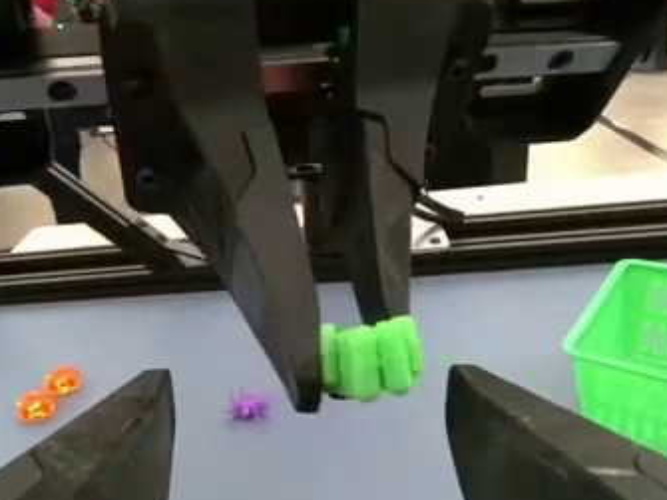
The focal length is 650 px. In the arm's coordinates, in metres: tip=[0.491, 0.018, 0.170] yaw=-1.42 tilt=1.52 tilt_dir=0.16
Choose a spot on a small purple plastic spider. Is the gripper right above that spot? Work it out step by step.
Small purple plastic spider: pixel (251, 405)
Where the gripper would land: (307, 406)
Error right in the image: about -0.025 m
Error up in the image: about 0.239 m
Image right, in the arm's axes = (cos(yaw), sin(yaw)) = (cos(-1.42), sin(-1.42)) = (0.150, -0.989)
Image up, in the arm's axes = (-sin(yaw), cos(yaw)) = (0.989, 0.150)
Move = error right * image right + error up * image up = -0.025 * (0.150, -0.989) + 0.239 * (0.989, 0.150) = (0.233, 0.061) m
New position = tip + move = (0.491, 0.018) + (0.233, 0.061) = (0.724, 0.079) m
Length of the move = sqrt(0.233^2 + 0.061^2) = 0.241 m
Lined up (within 0.02 m)? 0.241 >= 0.02, so no
